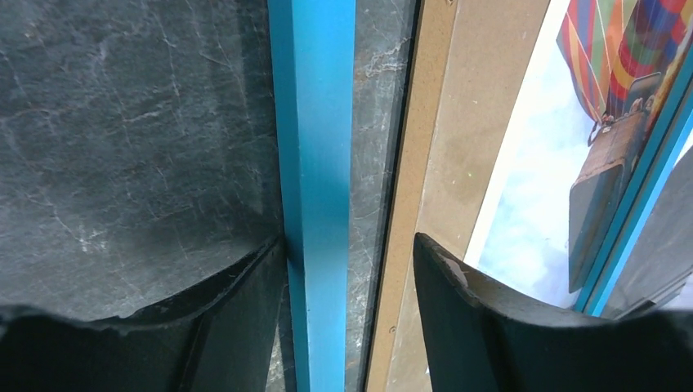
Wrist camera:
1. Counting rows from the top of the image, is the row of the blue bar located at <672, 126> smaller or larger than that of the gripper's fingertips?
The row number is smaller for the blue bar located at <672, 126>.
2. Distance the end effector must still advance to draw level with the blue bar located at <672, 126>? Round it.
About 14 centimetres along the axis.
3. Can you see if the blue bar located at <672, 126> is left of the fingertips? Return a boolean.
False
